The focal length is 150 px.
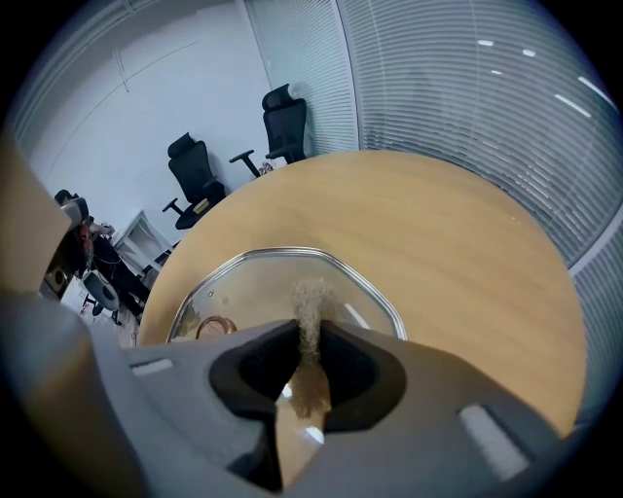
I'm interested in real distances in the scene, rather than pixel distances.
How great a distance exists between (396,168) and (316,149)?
3.381 feet

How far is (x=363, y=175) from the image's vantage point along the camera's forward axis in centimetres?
35.8

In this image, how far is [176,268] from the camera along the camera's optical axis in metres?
0.259

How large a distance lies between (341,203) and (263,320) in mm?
246

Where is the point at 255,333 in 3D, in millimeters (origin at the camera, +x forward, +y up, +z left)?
(78, -52, 34)

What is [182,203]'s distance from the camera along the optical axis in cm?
142.6

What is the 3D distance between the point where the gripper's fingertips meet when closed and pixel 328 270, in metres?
0.091

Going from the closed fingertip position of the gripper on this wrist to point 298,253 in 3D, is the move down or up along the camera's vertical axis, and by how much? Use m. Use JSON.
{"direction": "up", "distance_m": 0.045}

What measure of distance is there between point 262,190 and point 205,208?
46.20 inches

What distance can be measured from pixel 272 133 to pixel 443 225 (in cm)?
154.0

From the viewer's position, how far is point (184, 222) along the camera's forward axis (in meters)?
1.132

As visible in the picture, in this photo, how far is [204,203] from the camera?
1174mm

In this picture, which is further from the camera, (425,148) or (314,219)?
(425,148)

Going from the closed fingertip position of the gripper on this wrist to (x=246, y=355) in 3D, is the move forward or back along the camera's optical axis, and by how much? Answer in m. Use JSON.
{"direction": "back", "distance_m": 0.050}

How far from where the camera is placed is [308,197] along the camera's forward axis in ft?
1.068

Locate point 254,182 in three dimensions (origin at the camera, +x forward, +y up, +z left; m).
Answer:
(0.470, 0.229, 0.203)

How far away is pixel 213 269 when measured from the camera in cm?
23.3

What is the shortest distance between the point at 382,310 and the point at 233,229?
0.319 m

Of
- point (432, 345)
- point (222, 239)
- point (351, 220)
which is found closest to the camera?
point (432, 345)

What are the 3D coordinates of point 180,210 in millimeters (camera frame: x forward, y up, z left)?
(1261, 405, 1439)

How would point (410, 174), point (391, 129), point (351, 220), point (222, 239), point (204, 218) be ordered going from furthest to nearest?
point (391, 129) → point (204, 218) → point (410, 174) → point (222, 239) → point (351, 220)

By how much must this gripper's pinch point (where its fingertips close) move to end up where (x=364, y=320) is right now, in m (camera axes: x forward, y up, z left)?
(0.036, -0.025, -0.062)

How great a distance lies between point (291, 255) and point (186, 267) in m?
0.240

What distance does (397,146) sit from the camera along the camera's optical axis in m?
0.555

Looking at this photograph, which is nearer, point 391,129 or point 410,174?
point 410,174

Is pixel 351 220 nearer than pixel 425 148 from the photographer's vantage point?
Yes

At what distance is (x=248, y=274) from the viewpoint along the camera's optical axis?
0.210 m
